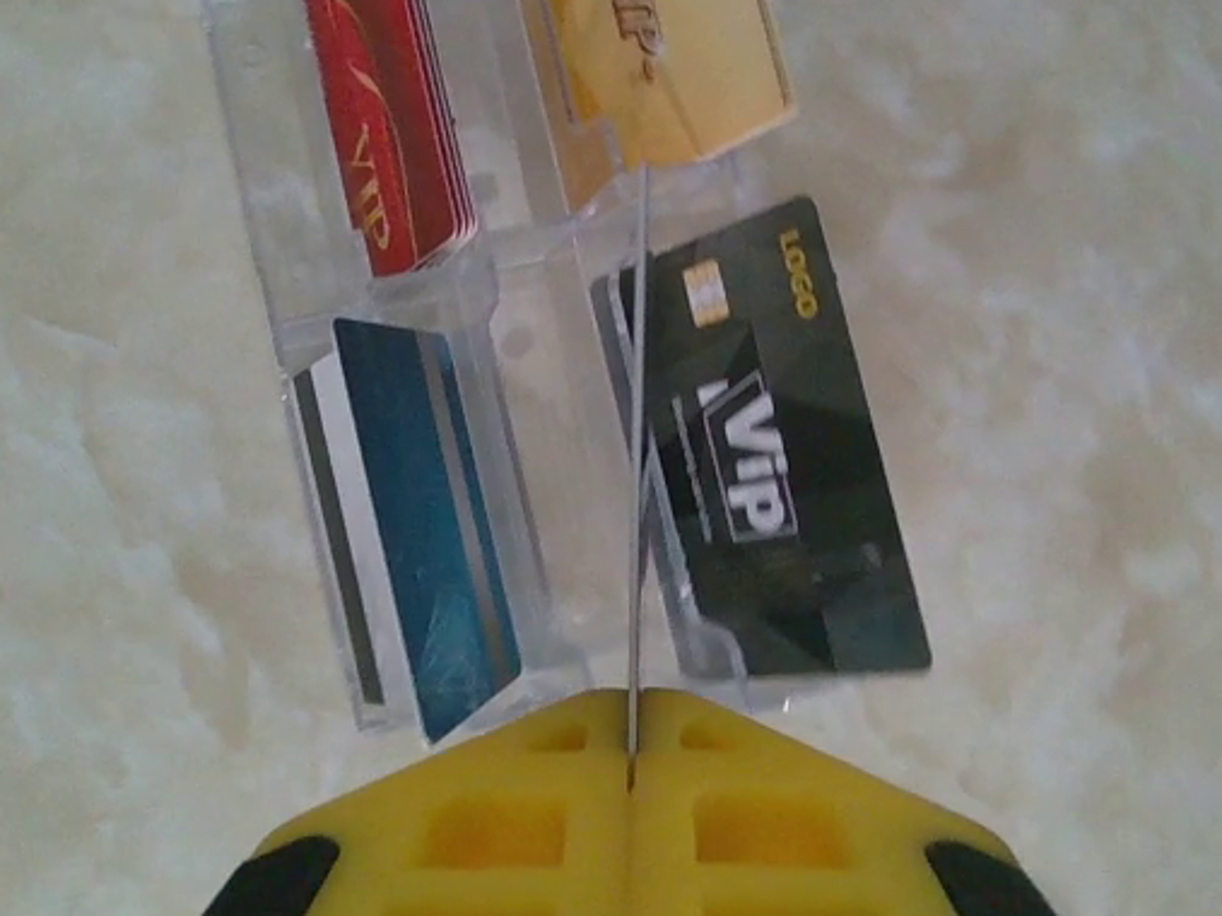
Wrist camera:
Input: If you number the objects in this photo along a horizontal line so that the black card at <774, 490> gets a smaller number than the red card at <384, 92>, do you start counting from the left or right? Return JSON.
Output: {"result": "right"}
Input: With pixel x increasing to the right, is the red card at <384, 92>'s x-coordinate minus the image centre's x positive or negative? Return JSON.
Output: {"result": "negative"}
